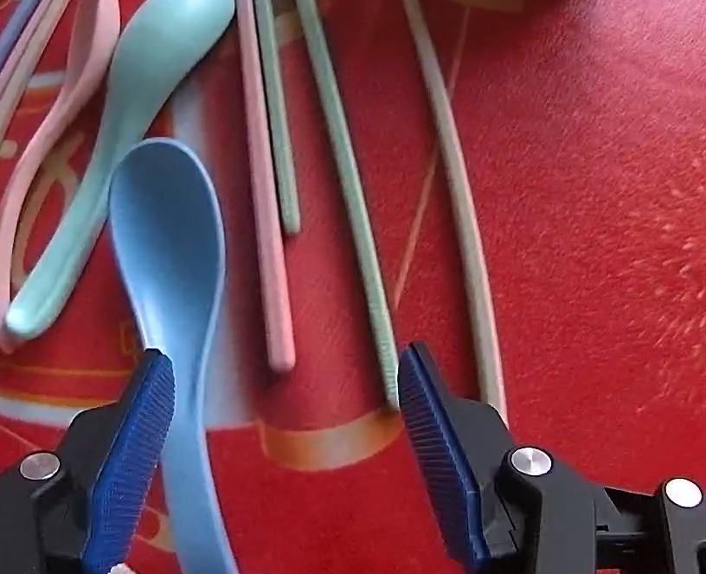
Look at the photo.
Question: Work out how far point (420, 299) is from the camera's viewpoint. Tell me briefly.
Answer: Approximately 16.0 cm.

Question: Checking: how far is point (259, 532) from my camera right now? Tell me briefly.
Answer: About 15.6 cm from the camera.

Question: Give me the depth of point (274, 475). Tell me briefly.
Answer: Close to 15.8 cm.

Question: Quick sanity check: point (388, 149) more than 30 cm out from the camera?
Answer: No

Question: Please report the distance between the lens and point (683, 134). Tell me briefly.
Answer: About 15.7 cm from the camera.

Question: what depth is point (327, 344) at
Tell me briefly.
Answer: 16.0 cm.

